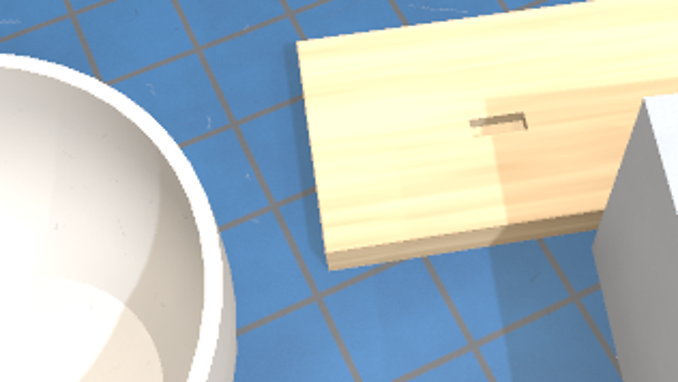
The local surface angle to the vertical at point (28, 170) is 22°.
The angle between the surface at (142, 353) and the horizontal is 1°.
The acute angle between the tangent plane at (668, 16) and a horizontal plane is 0°.
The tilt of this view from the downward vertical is 30°.
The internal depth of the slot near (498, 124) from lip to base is 0.005 m.
